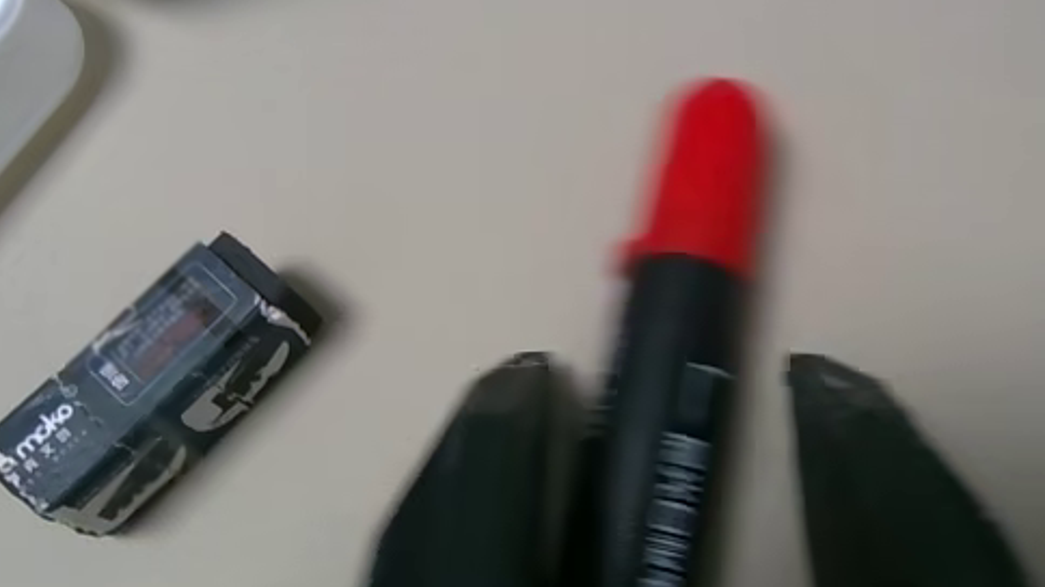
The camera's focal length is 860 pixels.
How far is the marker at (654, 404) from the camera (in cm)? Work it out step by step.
True size ≈ 1.6 cm
Edge pixels: (603, 395), (727, 417)
Size in the image = √((727 - 603)² + (417 - 395)²) = 126 px
Depth = focal length · true size / size in the image = 860 · 1.6 / 126 = 10.9 cm
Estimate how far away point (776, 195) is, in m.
0.129
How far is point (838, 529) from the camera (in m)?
0.092
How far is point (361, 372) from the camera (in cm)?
12.3
